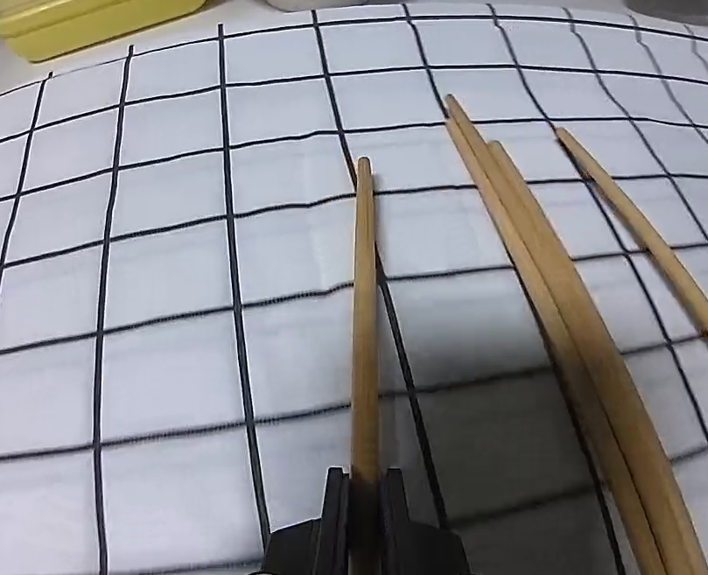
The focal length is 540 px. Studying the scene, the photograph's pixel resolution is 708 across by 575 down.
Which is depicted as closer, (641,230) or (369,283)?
(369,283)

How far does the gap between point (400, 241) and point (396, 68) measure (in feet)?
0.338

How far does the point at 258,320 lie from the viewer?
0.163 meters

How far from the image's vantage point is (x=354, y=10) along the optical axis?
0.251 meters

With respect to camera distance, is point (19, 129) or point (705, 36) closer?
point (19, 129)

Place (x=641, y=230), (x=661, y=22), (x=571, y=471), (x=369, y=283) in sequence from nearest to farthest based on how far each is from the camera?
(x=571, y=471) → (x=369, y=283) → (x=641, y=230) → (x=661, y=22)

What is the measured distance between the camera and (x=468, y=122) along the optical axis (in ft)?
0.705

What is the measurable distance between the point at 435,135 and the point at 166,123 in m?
0.113

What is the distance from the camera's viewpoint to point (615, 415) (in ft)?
0.469

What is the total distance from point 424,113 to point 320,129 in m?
0.046

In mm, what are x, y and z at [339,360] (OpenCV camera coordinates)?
(-4, 21, 155)

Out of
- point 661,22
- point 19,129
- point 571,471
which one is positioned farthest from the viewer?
point 661,22

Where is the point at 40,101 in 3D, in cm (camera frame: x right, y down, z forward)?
(-15.3, -9.6, 22.2)

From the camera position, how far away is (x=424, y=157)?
206mm

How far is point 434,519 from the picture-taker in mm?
128

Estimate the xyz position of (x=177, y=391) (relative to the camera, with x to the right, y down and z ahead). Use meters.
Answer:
(-0.052, 0.030, 0.149)

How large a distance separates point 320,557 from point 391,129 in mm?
176

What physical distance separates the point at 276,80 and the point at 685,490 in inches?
8.93

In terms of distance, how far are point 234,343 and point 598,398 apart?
111 millimetres

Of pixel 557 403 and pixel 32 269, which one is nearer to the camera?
pixel 557 403

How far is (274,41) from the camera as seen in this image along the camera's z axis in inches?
9.43

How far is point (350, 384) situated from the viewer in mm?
151

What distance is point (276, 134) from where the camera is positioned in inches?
8.35
